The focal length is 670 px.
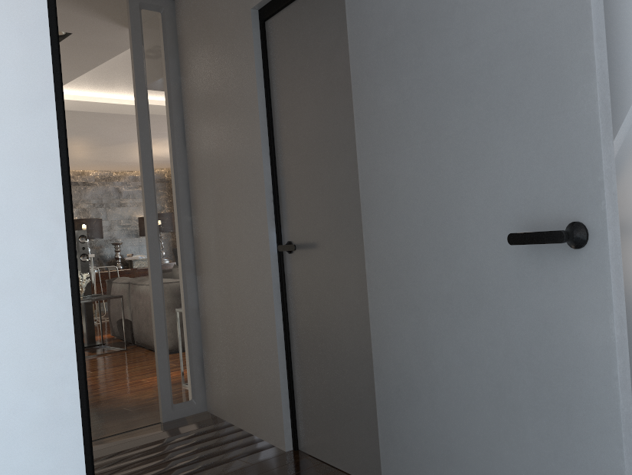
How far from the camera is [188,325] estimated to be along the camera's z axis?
416 cm

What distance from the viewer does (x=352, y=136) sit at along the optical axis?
103 inches

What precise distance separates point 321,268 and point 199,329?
1.53m

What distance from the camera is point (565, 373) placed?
1464mm

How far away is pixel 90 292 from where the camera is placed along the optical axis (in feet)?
25.4

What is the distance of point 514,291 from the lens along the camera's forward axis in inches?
62.5

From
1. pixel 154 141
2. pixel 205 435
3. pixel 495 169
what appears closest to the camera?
pixel 495 169

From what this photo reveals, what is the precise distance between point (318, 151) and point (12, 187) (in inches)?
60.9

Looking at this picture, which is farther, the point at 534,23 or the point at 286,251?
the point at 286,251

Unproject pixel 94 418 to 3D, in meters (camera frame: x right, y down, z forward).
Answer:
(-1.34, 1.11, 4.31)

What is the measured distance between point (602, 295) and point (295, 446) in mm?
2177

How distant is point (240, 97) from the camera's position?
3.42 m

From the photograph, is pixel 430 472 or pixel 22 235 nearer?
pixel 22 235

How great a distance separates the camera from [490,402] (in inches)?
66.5

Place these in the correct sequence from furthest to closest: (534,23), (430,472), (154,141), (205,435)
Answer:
(154,141) → (205,435) → (430,472) → (534,23)

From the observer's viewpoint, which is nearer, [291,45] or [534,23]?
[534,23]

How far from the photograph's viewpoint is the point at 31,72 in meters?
1.52

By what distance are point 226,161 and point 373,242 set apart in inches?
67.2

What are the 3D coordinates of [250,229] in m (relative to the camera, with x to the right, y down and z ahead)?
(-0.32, -0.04, 3.42)

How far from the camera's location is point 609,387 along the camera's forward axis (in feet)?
4.47

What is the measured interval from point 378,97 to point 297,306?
1359 millimetres

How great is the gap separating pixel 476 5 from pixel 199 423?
9.80 ft

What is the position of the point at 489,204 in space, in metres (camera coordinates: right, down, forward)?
(0.43, -0.08, 1.64)
